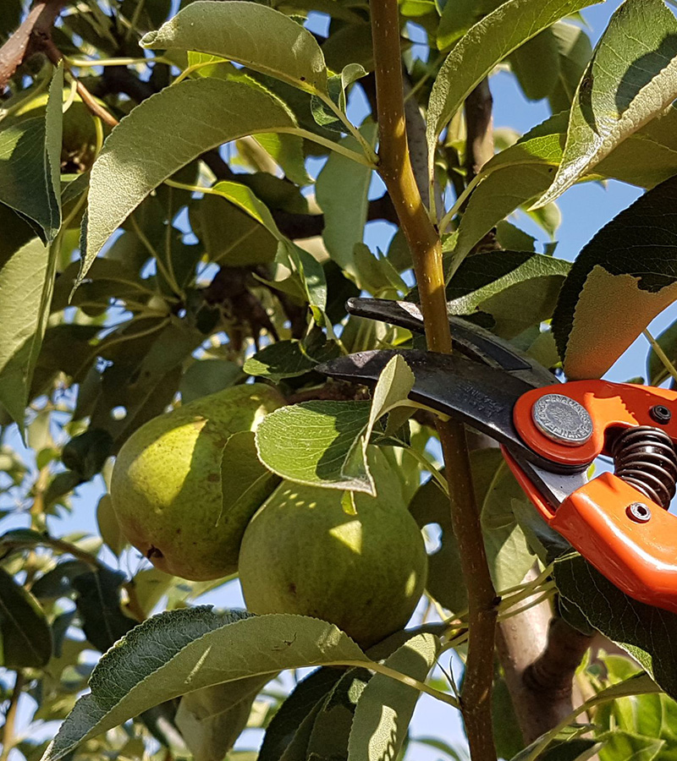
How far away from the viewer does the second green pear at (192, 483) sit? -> about 20.4 inches
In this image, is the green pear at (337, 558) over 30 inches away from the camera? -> no
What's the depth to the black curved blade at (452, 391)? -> about 16.3 inches
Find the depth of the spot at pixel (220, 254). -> about 25.8 inches
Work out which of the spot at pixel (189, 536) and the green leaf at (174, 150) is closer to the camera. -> the green leaf at (174, 150)
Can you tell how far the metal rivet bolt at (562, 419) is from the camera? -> about 16.2 inches
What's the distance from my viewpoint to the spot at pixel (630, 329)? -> about 17.0 inches
